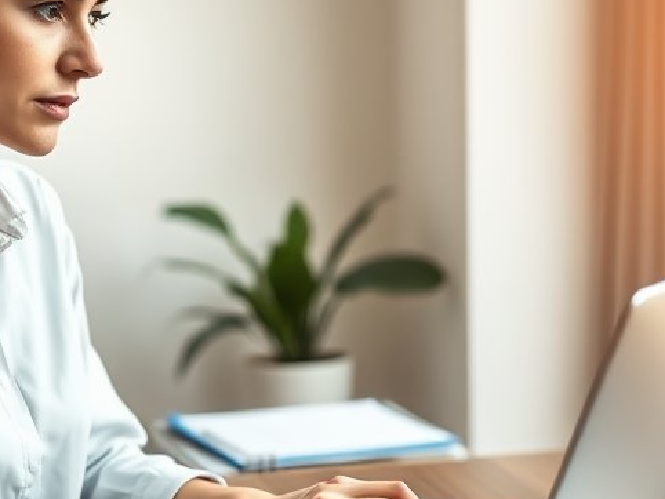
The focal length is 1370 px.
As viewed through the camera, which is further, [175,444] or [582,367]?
[582,367]

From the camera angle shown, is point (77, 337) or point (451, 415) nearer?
point (77, 337)

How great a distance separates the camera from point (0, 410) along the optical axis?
3.79ft

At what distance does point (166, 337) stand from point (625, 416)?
112 inches

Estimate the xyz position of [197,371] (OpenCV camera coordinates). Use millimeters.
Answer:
(-364, 330, 3695)

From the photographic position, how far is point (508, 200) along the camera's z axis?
10.6 ft

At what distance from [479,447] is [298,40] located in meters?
1.21

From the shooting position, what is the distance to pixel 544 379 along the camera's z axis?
3269mm

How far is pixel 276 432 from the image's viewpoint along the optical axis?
5.57 ft

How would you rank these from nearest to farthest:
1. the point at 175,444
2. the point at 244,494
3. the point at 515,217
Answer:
the point at 244,494
the point at 175,444
the point at 515,217

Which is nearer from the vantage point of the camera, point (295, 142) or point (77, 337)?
point (77, 337)

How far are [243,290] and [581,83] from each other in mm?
938

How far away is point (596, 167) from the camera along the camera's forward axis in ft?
10.7

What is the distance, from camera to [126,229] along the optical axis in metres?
3.62

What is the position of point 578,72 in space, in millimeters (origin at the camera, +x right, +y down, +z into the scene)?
(571, -410, 3240)

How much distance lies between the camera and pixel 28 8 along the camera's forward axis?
1.20 m

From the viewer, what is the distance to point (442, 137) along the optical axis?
3.39 meters

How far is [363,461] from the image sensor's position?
161cm

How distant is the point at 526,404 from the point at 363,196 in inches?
32.5

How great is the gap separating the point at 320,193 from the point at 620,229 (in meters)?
0.95

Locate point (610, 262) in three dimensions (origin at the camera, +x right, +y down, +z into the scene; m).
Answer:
(0.64, 0.03, 3.21)

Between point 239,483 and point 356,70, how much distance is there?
2.47 metres

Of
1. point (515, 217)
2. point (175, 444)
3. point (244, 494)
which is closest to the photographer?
point (244, 494)
